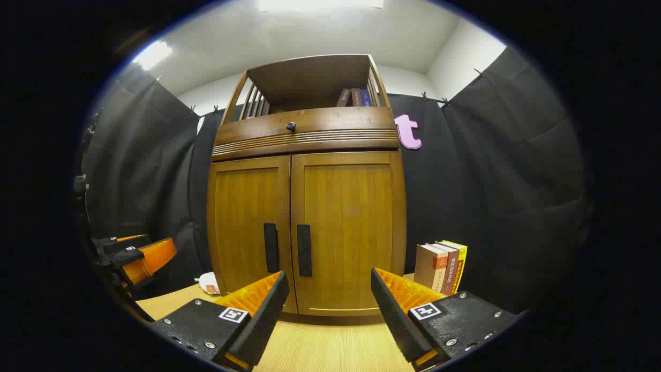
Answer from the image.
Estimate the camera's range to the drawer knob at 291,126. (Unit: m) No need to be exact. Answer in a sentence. The drawer knob at 291,126 appears at a camera distance of 0.44m.
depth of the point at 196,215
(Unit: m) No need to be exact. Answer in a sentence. The point at 196,215 lies at roughly 0.91m from the camera.
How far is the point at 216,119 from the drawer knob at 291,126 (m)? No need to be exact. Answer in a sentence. Between the point at 216,119 and the drawer knob at 291,126, the distance is 1.10m.
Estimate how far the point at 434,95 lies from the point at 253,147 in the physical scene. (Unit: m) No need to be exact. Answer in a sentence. A straight line from the point at 253,147 to the point at 434,95 would be 2.26m long.
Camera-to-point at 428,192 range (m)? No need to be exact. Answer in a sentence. The picture puts the point at 428,192 at a depth of 0.95m.
